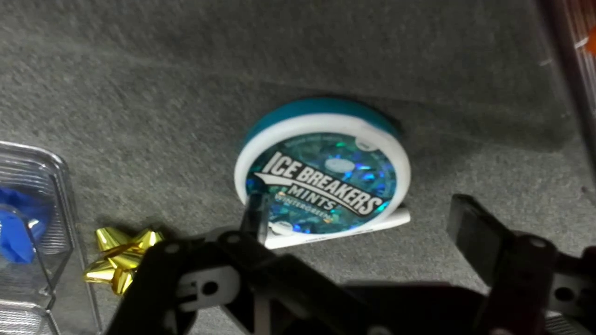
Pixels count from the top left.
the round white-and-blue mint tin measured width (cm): 7.6
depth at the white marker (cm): 19.5
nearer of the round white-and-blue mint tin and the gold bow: round white-and-blue mint tin
